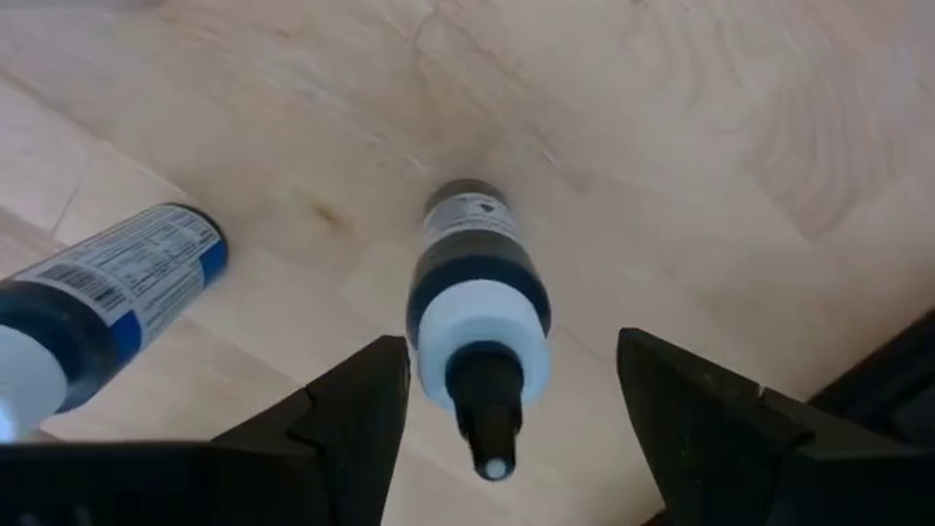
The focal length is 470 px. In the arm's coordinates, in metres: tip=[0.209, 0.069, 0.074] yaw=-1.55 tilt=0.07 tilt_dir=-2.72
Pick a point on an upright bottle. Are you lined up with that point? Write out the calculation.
Upright bottle: pixel (475, 316)
Going straight down, the gripper lands at: (515, 347)
Gap right in the image ≈ -0.011 m
Gap up in the image ≈ 0.016 m
Image right, in the arm's axes = (cos(yaw), sin(yaw)) = (cos(-1.55), sin(-1.55)) = (0.021, -1.000)
Image up, in the arm's axes = (-sin(yaw), cos(yaw)) = (1.000, 0.021)
Move = gap right × image right + gap up × image up = -0.011 × (0.021, -1.000) + 0.016 × (1.000, 0.021) = (0.016, 0.011) m
New position = tip + move = (0.209, 0.069) + (0.016, 0.011) = (0.225, 0.080) m
Length of the move = √(0.016² + 0.011²) = 0.019 m
Lined up (within 0.02 m)? 0.019 < 0.02, so yes
